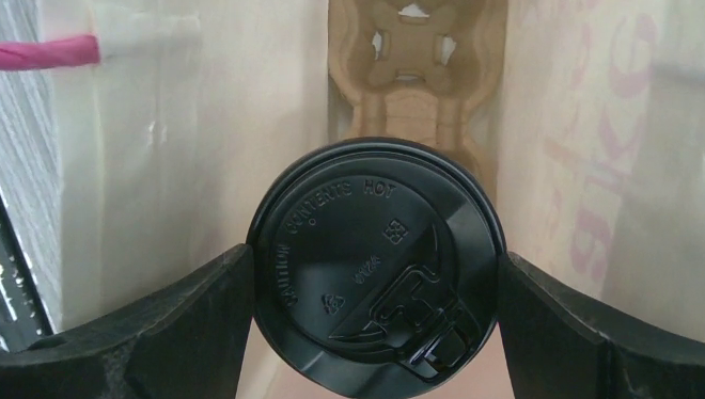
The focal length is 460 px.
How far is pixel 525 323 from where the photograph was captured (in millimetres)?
110

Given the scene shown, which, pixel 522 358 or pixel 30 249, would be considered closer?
pixel 522 358

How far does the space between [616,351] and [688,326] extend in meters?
0.06

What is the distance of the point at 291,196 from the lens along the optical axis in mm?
142

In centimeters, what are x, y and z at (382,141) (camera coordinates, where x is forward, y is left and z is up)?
(14.1, -1.0, 1.8)

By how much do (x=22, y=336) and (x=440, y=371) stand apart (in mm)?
269

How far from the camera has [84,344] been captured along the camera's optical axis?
7.2cm

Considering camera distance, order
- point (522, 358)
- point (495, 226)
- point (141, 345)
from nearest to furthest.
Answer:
point (141, 345) < point (522, 358) < point (495, 226)

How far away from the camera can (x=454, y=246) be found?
138mm

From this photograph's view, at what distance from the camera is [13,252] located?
0.901 ft

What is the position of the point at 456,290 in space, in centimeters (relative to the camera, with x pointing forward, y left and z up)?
(13.8, -3.2, -2.8)

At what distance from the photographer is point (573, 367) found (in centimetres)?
8.3

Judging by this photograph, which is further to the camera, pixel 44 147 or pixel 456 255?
pixel 44 147

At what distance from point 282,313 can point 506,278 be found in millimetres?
69

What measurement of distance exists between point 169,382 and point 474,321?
0.09 m

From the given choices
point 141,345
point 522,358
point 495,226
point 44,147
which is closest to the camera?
point 141,345

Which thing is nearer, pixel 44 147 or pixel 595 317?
pixel 595 317

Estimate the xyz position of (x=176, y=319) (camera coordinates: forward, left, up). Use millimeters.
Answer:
(90, 33, -23)

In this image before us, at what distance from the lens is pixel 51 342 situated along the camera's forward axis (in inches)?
3.04

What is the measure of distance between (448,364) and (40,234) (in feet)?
0.83

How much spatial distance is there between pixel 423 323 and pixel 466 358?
17mm

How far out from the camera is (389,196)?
0.14 metres

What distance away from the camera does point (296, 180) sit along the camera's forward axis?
143 mm
